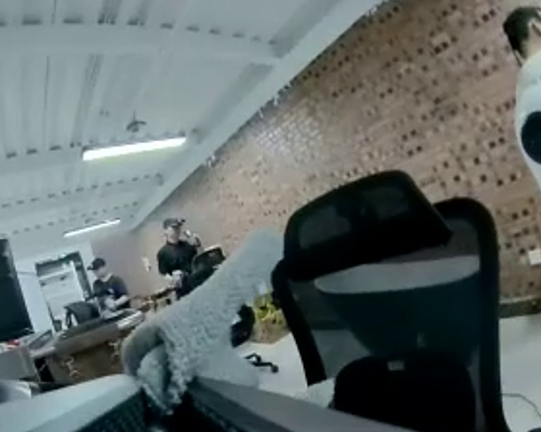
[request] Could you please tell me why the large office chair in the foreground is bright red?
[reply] It's actually black, not red.
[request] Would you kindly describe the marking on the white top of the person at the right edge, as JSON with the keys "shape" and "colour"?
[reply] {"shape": "round", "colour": "dark"}
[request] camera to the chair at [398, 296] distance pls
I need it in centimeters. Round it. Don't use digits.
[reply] sixty-two centimetres
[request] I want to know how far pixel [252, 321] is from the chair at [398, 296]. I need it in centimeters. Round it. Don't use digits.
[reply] two hundred sixteen centimetres
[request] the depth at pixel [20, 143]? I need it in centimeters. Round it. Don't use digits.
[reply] two hundred fifteen centimetres
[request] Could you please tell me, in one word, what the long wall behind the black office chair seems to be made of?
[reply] Brick
